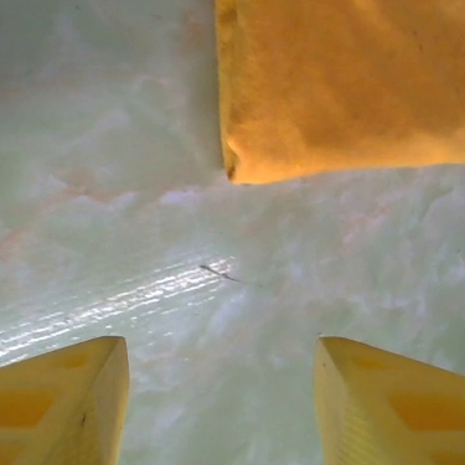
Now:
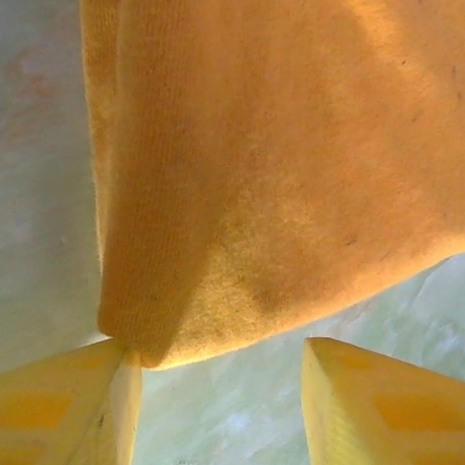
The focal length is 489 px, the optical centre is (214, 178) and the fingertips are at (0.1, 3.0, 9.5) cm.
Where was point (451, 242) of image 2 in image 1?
[426, 139]
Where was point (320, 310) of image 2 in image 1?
[341, 158]
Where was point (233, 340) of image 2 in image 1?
[293, 163]
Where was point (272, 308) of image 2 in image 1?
[312, 144]
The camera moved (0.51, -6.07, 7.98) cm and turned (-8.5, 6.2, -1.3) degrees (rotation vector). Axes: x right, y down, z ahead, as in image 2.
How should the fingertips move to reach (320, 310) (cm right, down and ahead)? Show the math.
In image 1: (341, 158)
Lens distortion: small
Without the rotation = (341, 158) rotated by (8.5, -6.2, 1.3) degrees = (289, 88)
Disparity in y = 88 - 310 = -222 px
Pixels from centre = 88 - 178 = -90 px
Depth = (focal length * move down - pixels from centre * move ahead) / disparity = (489 * (-6.07) - (-90) * 7.98) / (-222) = (-2968.23 - (-718.2)) / (-222) = -2250.03 / (-222) = 10.1 cm
Right of the camera = (x - centre x) * depth / focal length = (320 - 214) * 10.1 / 489 = 2.2 cm
Down from the camera = (y - centre y) * depth / focal length = (310 - 178) * 10.1 / 489 = 2.7 cm
From the fingertips = (right, down, depth) - fingertips = (2.2, 2.7, 10.1) - (0.1, 3.0, 9.5) = (2.1, -0.3, 0.6) cm
Between the fingers? maybe
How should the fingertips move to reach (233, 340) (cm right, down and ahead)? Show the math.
In image 1: (293, 163)
Lens distortion: small
Without the rotation = (293, 163) rotated by (8.5, -6.2, 1.3) degrees = (241, 91)
Disparity in y = 91 - 340 = -249 px
Pixels from centre = 91 - 178 = -87 px
Depth = (focal length * move down - pixels from centre * move ahead) / disparity = (489 * (-6.07) - (-87) * 7.98) / (-249) = (-2968.23 - (-694.26)) / (-249) = -2273.97 / (-249) = 9.1 cm
Right of the camera = (x - centre x) * depth / focal length = (233 - 214) * 9.1 / 489 = 0.4 cm
Down from the camera = (y - centre y) * depth / focal length = (340 - 178) * 9.1 / 489 = 3.0 cm
From the fingertips = (right, down, depth) - fingertips = (0.4, 3.0, 9.1) - (0.1, 3.0, 9.5) = (0.3, 0.0, -0.4) cm
Between the fingers? yes
